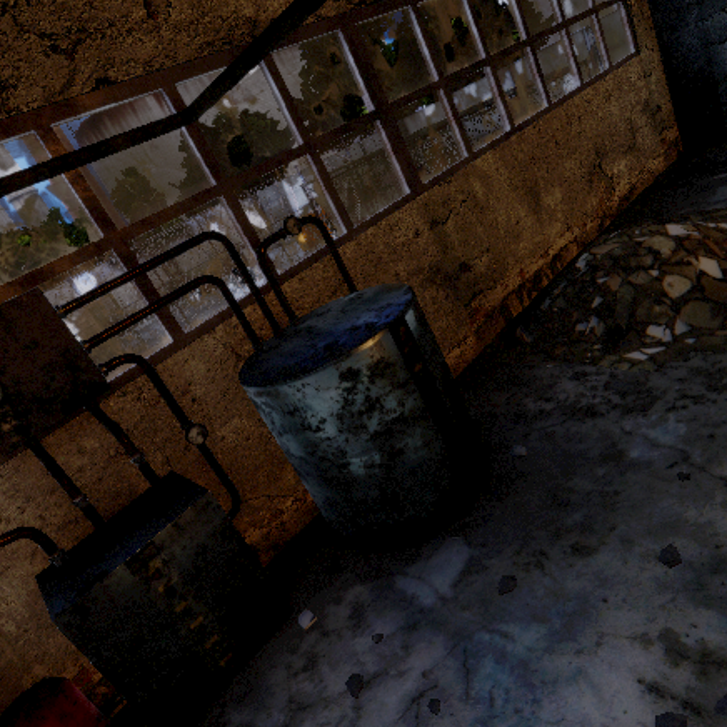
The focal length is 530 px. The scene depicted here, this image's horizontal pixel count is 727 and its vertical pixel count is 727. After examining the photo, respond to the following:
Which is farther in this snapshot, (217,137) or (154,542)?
(217,137)

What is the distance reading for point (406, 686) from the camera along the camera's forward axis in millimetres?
4133

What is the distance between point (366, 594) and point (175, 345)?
123 inches

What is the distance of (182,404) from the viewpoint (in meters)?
5.63

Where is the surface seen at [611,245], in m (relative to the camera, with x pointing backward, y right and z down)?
(-7.52, 3.57, -1.70)

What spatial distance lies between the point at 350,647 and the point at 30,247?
130ft

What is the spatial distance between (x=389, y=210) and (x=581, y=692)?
581 cm

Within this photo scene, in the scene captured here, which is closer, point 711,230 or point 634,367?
point 634,367

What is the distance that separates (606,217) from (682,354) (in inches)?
225

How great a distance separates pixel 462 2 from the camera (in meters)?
8.20

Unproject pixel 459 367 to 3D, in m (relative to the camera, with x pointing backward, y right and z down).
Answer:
(-8.16, 1.49, 0.05)

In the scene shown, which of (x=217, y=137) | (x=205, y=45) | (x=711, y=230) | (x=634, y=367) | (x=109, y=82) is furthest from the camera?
(x=217, y=137)

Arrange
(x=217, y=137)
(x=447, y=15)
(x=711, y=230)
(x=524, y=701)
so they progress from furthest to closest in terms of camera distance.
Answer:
(x=217, y=137)
(x=447, y=15)
(x=711, y=230)
(x=524, y=701)

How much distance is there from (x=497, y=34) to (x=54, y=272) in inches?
784

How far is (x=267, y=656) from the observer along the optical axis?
5048mm

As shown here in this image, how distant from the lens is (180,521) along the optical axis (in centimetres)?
463

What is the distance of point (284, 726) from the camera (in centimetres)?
433

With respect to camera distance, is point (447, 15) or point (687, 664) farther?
point (447, 15)

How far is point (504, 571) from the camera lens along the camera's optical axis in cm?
461

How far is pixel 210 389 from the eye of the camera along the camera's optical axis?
5.81m

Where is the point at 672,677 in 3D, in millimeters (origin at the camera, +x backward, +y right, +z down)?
(-3330, 1934, 1954)

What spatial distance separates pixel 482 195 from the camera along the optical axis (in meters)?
8.41

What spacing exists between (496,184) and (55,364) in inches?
272
